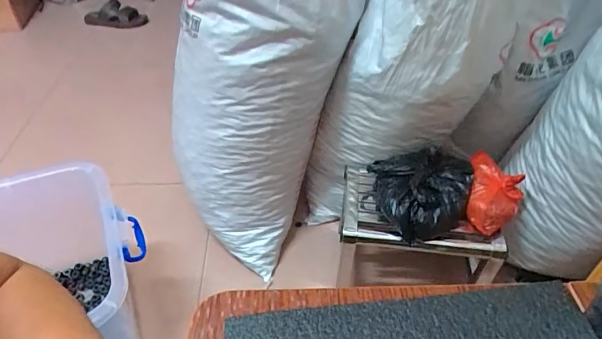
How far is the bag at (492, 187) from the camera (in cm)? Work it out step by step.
Endpoints: (483, 151), (483, 235)
True size ≈ 15.7 cm
Size in the image = 235 - 151 = 84 px
Focal length ≈ 440 px
Depth = focal length · true size / size in the image = 440 · 15.7 / 84 = 82.2 cm
